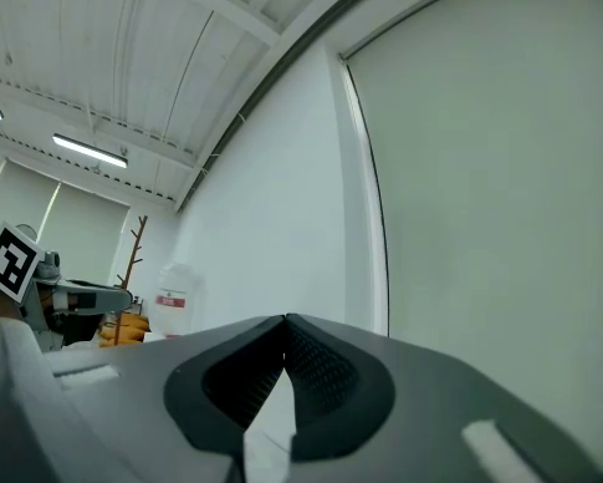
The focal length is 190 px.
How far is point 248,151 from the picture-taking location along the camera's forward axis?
123.9cm

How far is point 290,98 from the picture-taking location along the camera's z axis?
0.946 m

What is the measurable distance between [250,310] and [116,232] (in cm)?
431.2

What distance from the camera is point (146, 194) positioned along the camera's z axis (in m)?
3.263

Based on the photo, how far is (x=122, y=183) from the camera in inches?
114.52

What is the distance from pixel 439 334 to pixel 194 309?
1378 mm

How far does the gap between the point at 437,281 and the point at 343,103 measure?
0.711 metres

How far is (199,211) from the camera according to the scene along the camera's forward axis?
198.0cm

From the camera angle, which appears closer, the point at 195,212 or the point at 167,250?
the point at 195,212

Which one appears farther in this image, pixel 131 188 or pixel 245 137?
pixel 131 188

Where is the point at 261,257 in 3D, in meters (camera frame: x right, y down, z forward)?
(-0.159, 0.063, 0.740)

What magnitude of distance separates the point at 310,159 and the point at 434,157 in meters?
0.419

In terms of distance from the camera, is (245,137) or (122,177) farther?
(122,177)

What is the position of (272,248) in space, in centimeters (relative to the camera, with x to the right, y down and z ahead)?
(-10.7, 2.6, 69.6)

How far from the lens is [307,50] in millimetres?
1008

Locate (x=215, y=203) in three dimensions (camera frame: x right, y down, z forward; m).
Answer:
(-0.735, -0.320, 1.488)

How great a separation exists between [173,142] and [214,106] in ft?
3.148

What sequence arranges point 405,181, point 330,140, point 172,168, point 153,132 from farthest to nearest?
point 172,168, point 153,132, point 330,140, point 405,181

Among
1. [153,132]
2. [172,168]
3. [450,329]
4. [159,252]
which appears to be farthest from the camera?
[159,252]

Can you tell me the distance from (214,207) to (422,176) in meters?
1.499

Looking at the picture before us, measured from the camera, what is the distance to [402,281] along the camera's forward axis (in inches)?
17.49

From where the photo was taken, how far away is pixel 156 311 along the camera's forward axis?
1051mm

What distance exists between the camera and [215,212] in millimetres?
1416
